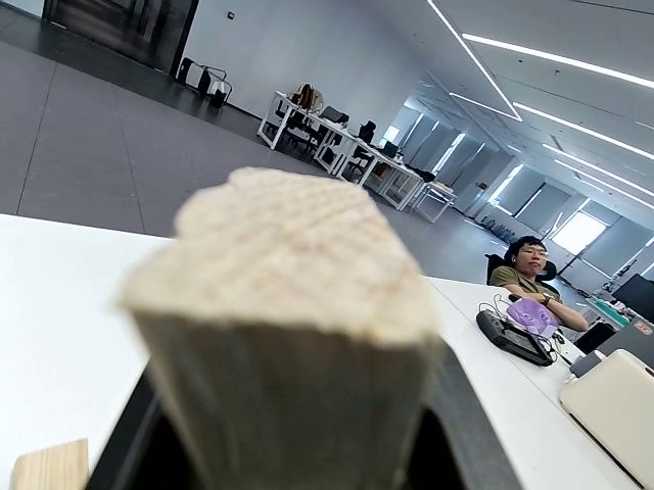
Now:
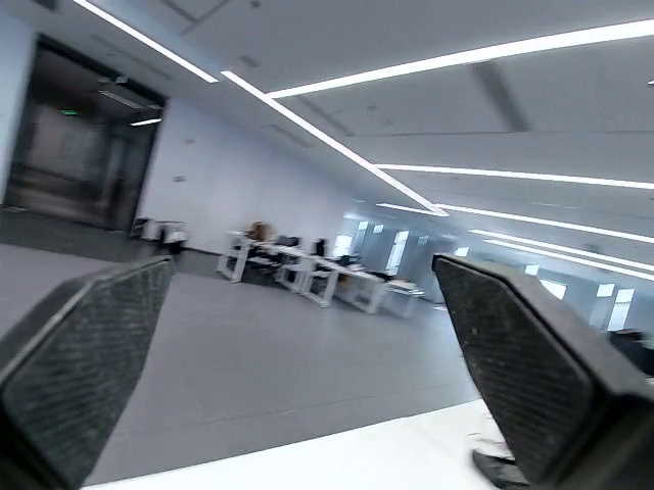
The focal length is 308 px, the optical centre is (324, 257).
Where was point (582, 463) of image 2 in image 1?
on the gripper
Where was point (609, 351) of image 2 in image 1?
on the gripper
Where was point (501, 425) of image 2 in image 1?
on the gripper
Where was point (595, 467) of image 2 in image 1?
on the gripper
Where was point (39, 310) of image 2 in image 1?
on the gripper
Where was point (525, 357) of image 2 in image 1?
on the gripper
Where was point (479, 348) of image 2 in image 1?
on the gripper
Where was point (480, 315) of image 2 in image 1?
on the gripper
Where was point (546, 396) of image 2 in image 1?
on the gripper
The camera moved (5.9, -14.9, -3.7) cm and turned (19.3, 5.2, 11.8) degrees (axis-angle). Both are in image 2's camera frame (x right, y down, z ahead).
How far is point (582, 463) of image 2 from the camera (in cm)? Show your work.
Same point in image 1: it moves with the camera, so can't triangulate
Depth ≈ 6.2 cm
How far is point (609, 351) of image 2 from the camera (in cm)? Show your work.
Same point in image 1: it moves with the camera, so can't triangulate
Depth ≈ 6.4 cm
